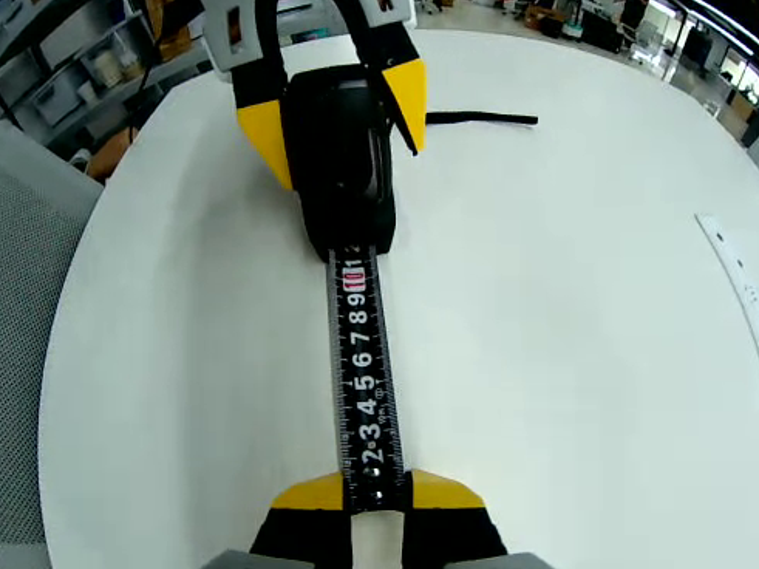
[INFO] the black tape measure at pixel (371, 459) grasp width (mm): 23
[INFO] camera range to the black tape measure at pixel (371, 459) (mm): 116
